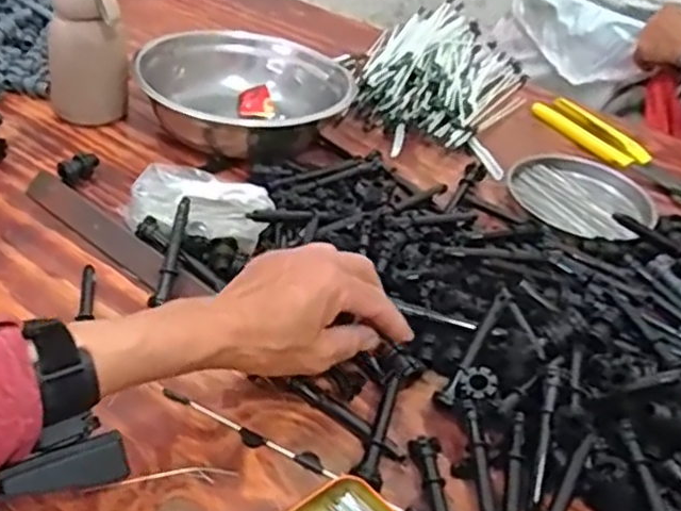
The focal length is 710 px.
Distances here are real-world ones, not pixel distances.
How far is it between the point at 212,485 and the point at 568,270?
36.6cm

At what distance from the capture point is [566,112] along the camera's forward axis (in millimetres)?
932

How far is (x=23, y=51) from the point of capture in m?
0.807

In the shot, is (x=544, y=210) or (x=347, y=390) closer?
(x=347, y=390)

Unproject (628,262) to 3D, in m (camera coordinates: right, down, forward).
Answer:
(0.246, 0.007, 0.678)

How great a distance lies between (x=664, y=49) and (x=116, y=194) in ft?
3.148

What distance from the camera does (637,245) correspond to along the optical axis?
69.9cm

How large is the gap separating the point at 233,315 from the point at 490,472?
20.4cm

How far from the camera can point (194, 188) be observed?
2.005 ft

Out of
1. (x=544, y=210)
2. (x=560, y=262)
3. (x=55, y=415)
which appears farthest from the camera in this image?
(x=544, y=210)

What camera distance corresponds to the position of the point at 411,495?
46.5cm

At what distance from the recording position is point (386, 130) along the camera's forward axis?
821 millimetres

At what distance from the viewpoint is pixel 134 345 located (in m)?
0.374

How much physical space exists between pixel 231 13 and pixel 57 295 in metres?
0.658

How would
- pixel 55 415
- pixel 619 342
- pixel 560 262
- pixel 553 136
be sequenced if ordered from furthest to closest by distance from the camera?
1. pixel 553 136
2. pixel 560 262
3. pixel 619 342
4. pixel 55 415

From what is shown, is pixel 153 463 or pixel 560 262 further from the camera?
pixel 560 262

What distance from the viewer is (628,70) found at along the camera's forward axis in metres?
1.374

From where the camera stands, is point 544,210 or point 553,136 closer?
point 544,210

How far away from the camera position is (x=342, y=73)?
75.6cm

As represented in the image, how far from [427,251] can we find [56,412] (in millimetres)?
345

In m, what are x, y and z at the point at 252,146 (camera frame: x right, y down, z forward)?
(-0.089, -0.108, 0.704)

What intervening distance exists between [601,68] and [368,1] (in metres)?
0.827

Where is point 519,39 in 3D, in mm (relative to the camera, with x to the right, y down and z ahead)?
(343, -425, 1510)
